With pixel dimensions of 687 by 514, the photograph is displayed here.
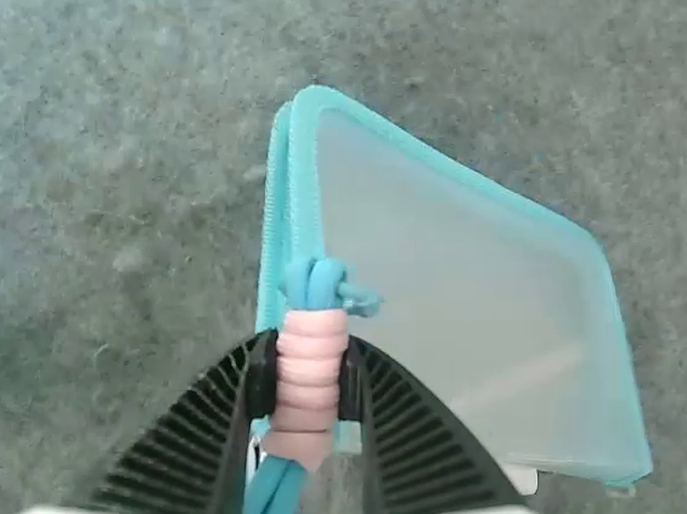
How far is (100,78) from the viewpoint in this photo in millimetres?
272

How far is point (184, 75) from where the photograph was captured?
277 millimetres

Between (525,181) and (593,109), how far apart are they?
60 mm

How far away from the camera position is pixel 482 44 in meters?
0.303

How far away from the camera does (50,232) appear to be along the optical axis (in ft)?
0.878

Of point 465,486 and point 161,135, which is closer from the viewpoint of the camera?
point 465,486

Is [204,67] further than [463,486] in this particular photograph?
Yes

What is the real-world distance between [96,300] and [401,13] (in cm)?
21.6

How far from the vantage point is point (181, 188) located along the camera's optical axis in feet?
0.906

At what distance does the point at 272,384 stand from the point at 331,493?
189 millimetres

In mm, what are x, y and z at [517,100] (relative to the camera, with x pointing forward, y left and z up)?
(305, -96, 87)

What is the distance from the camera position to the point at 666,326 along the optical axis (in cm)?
31.4

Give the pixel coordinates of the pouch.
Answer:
(456, 337)

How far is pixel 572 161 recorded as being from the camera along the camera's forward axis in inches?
12.22

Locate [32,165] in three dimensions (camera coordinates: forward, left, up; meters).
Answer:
(0.267, 0.151, 0.044)

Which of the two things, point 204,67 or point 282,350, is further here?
point 204,67

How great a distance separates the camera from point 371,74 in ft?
0.956

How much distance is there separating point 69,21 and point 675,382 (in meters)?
0.375
